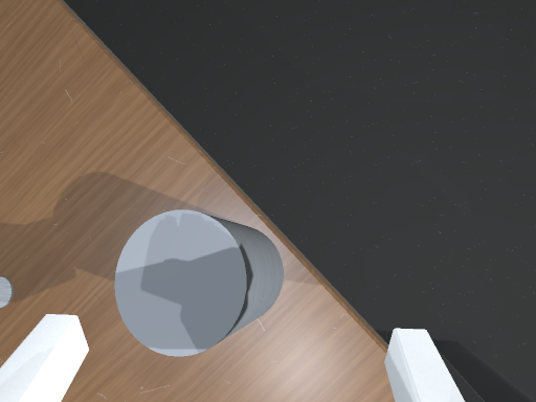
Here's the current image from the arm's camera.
Q1. how about the spot at pixel column 89, row 41, up or down from the gripper axis in the gripper cam?
A1. Go up to aim at the spot at pixel column 89, row 41.

Q2. What is the remaining forward travel for the fingers to reach the cylinder located at column 195, row 281?
A2. 0.051 m from the fingertips.

Q3. Check whether the spot at pixel column 378, row 383 sits less than 0.08 m away from the jaw tips.
A3. no

Q4. Verify: TCP axis passes within 0.02 m of the cylinder located at column 195, row 281.
A4. no

Q5. Give the lateral move that would center the gripper on the spot at pixel column 89, row 41.
A5. Roughly 0.145 m to the left.

